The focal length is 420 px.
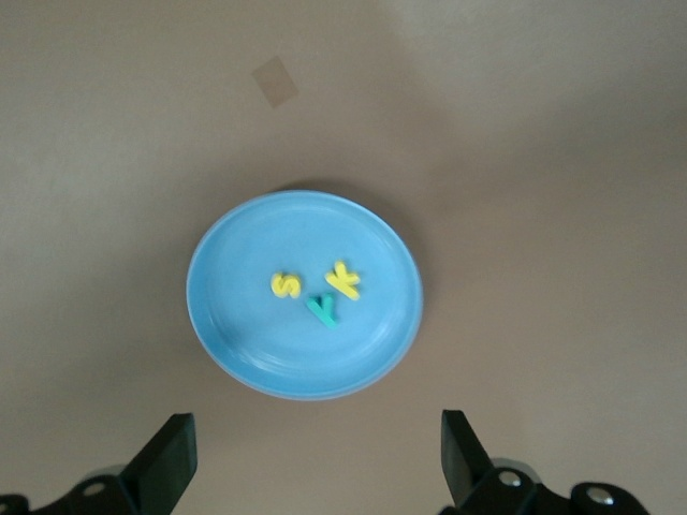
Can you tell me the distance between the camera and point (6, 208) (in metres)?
0.34

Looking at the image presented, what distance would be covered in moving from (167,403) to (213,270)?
0.17 metres

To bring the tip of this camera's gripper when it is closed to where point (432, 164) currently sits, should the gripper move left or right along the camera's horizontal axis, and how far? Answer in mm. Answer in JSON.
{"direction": "right", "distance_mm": 79}

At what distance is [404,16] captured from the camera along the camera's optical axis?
0.29m

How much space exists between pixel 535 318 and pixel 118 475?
0.37 m

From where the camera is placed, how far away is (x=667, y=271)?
0.38m

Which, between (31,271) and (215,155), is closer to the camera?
(215,155)

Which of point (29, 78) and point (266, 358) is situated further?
point (266, 358)

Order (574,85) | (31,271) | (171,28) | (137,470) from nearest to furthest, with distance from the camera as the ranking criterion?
(137,470)
(171,28)
(574,85)
(31,271)

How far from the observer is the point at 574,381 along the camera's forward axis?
16.58 inches

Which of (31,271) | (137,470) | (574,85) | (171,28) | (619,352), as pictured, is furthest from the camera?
(619,352)

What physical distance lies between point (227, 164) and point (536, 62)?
0.25 metres

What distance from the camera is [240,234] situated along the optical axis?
1.120 ft

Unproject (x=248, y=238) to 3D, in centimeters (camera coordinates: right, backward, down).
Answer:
(-8.2, -34.5, -1.9)

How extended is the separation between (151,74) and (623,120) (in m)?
0.36

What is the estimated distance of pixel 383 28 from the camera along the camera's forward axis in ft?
0.97

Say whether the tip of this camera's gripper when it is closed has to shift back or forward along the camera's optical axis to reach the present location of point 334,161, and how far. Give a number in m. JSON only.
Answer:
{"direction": "forward", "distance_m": 0.166}

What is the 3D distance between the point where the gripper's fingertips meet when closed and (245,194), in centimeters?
22.3

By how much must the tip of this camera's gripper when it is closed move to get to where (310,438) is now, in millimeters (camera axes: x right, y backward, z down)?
(-28, -278, 126)

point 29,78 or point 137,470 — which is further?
point 29,78

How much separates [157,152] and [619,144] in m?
0.37

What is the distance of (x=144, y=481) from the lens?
11.4 cm

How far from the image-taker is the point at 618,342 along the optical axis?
1.326ft

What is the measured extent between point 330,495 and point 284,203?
349 mm

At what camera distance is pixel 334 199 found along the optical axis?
32.0 cm

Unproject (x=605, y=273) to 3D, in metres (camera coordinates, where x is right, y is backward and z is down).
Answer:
(0.235, -0.375, 0.010)

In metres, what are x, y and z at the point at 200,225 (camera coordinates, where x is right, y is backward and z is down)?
(-0.123, -0.348, -0.031)
